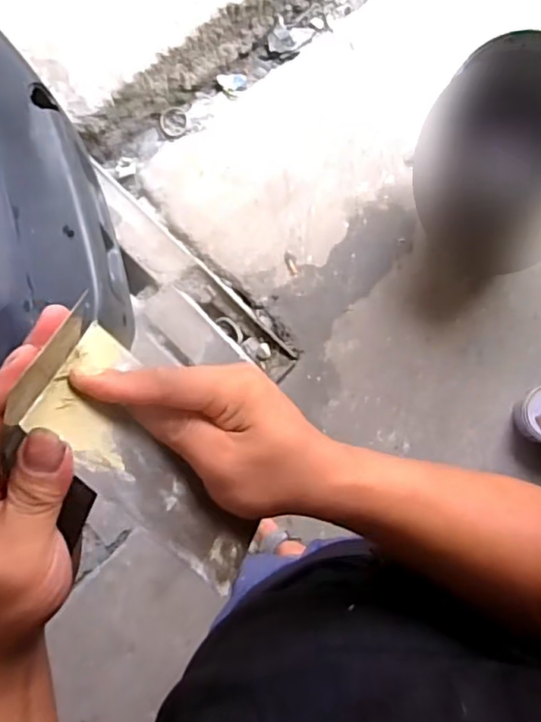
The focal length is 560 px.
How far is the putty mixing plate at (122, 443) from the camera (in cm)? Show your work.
Edge pixels: (54, 374), (249, 545)
Real size ≈ 13.2 cm
Size in pixels = √((249 - 54)² + (545 - 374)²) = 259 px
Distance = focal length × real size / size in pixels = 560 × 13.2 / 259 = 28.5 cm
